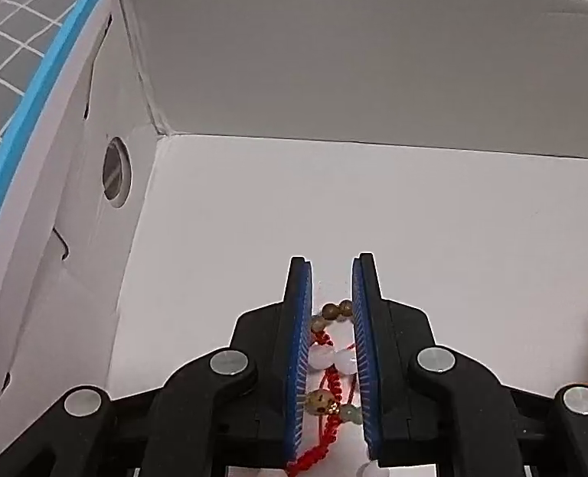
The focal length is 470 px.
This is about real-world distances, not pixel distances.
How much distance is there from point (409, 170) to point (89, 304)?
0.185 m

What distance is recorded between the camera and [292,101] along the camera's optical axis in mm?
245

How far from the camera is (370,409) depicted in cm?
7.6

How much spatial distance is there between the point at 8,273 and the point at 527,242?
24.8cm

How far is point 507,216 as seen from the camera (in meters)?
0.251

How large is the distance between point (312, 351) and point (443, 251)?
0.090 meters

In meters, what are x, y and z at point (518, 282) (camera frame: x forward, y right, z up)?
(0.232, 0.119, -0.027)

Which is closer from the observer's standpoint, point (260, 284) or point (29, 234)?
point (29, 234)

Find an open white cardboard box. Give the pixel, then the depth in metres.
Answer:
(408, 56), 0.212 metres

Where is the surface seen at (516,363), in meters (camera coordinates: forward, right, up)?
(0.212, 0.108, -0.066)

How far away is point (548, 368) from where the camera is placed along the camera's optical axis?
0.209 m

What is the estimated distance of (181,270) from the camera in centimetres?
23.5

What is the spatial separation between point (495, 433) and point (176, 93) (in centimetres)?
23.1

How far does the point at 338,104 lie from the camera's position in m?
0.245

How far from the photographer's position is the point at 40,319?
0.148 metres

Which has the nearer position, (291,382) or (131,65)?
(291,382)

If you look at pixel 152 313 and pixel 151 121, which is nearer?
pixel 152 313

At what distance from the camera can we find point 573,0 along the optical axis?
0.560 feet
